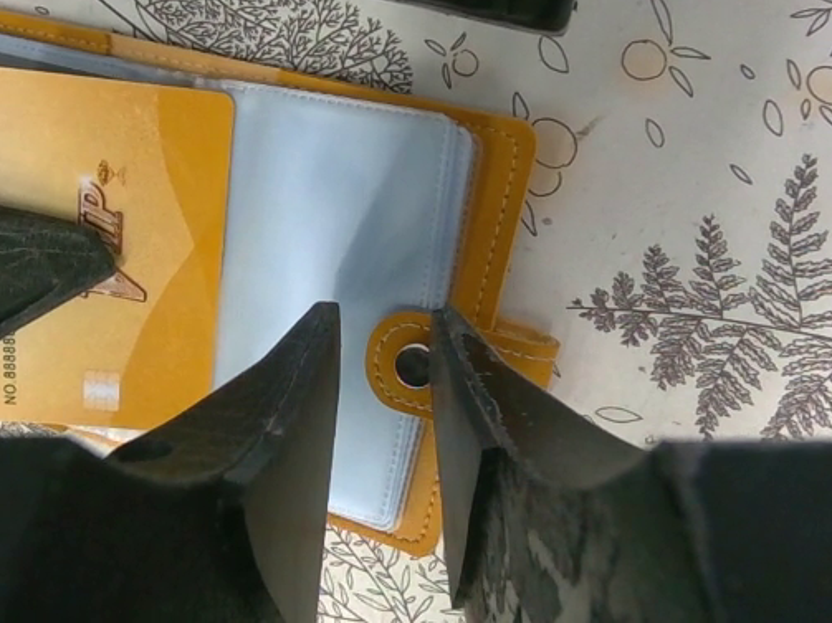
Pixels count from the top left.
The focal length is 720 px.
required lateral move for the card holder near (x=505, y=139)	Right
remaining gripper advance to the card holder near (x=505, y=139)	2.9 cm
